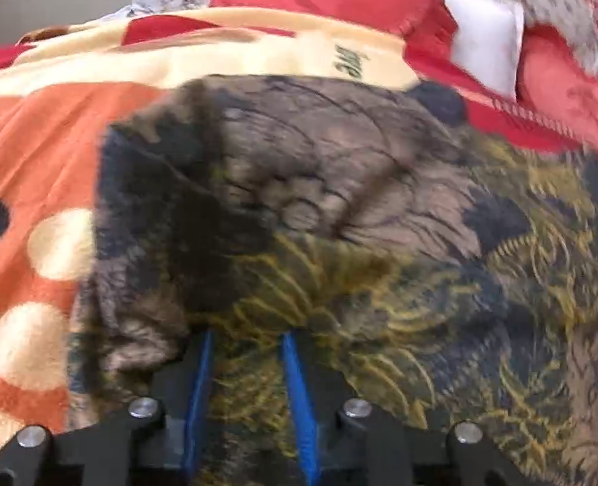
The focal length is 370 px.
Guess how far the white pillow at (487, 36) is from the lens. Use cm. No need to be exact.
Approximately 53 cm.

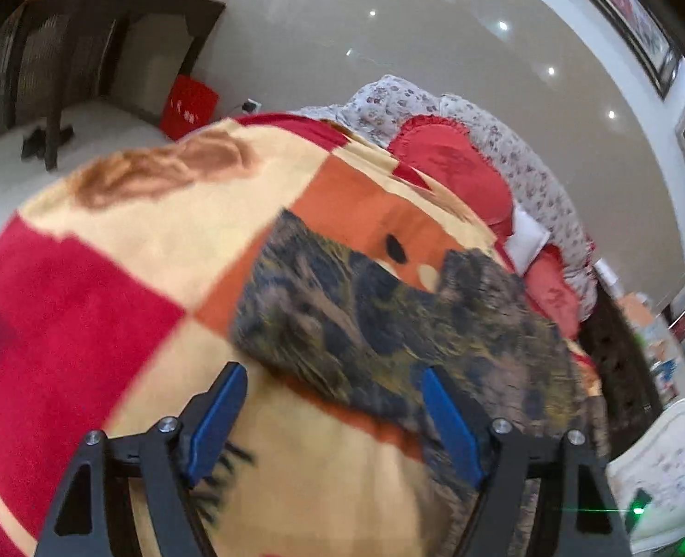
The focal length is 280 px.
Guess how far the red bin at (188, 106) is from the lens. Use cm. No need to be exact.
Approximately 106 cm.

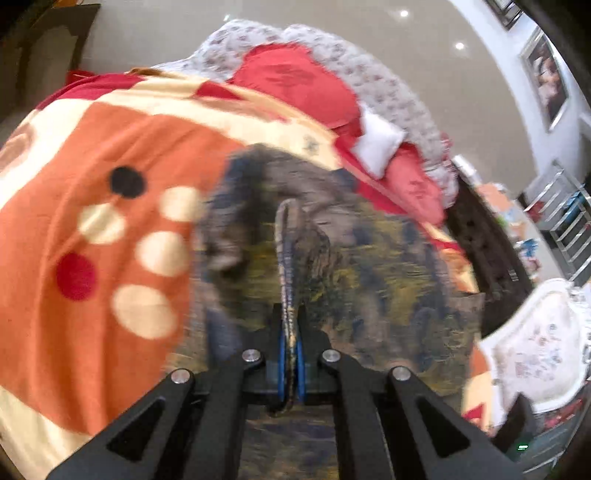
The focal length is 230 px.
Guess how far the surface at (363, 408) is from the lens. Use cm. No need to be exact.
Approximately 5 cm.

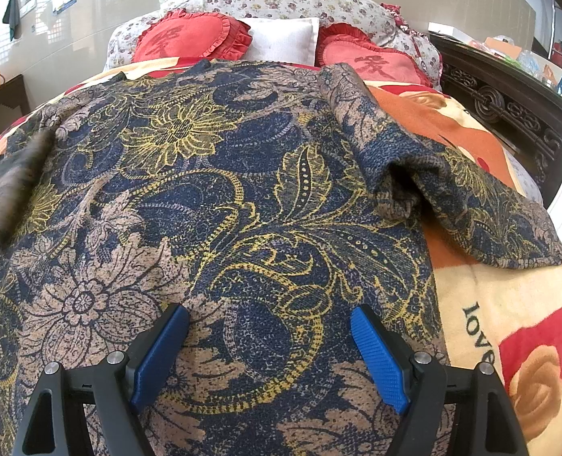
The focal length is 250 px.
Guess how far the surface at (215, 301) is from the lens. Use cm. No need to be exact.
Approximately 11 cm.

